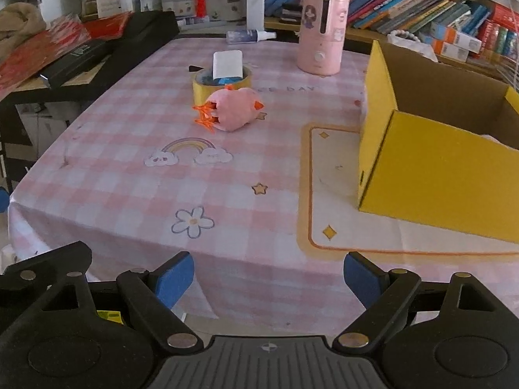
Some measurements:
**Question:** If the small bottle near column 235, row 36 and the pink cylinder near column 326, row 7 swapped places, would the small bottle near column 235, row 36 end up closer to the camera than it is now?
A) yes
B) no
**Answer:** A)

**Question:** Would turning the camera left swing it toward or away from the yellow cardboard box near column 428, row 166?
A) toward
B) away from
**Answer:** B)

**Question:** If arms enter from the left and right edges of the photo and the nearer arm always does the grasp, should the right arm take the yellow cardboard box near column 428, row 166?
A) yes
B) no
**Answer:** A)

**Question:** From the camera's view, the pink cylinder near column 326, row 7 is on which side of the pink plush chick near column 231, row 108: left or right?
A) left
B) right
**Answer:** B)

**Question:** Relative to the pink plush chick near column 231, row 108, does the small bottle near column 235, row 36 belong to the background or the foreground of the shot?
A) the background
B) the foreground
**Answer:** A)

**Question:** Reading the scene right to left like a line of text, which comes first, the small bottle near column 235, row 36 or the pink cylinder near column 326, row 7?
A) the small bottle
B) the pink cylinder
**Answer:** B)

